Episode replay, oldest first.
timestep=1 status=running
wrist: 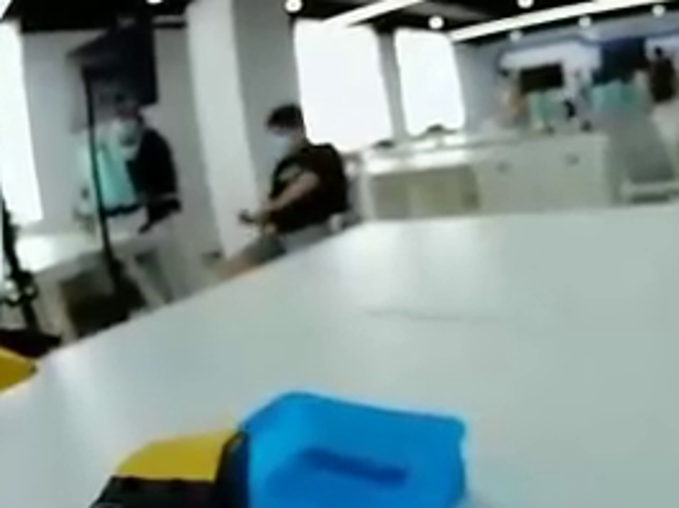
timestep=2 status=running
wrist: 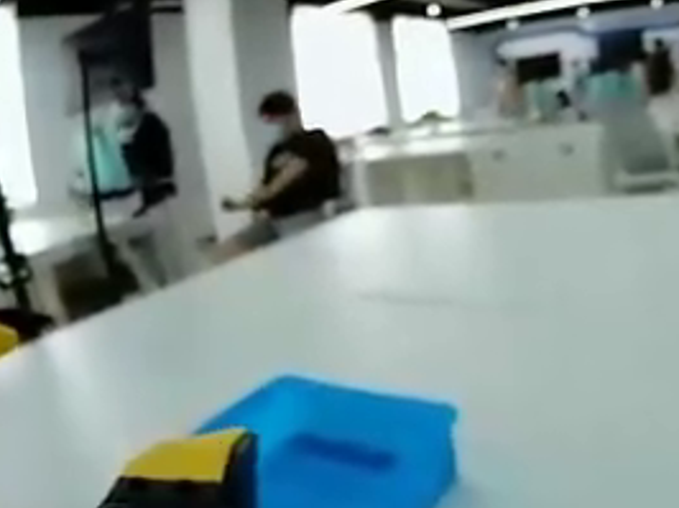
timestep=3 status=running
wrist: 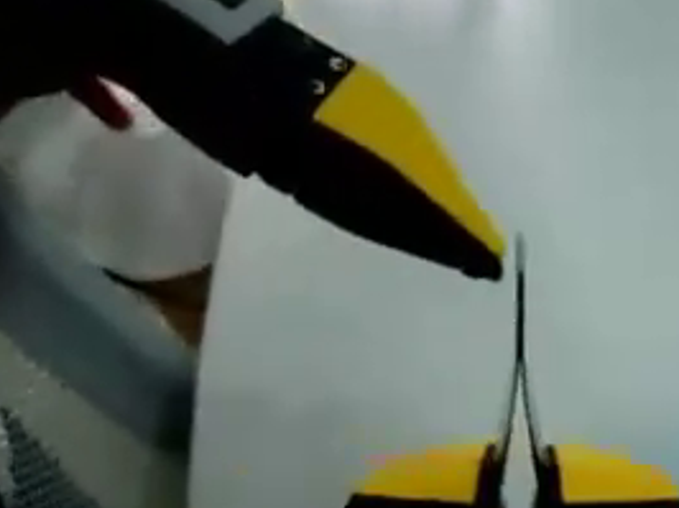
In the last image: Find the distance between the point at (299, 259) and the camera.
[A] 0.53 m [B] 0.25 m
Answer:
B
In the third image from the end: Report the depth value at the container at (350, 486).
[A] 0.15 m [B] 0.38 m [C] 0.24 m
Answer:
B
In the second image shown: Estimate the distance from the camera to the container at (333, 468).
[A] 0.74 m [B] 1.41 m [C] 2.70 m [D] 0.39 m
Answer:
D
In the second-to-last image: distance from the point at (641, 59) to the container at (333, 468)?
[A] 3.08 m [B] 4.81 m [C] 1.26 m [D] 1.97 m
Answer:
B
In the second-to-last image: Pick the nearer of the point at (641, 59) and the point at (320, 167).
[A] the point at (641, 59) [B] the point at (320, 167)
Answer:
B
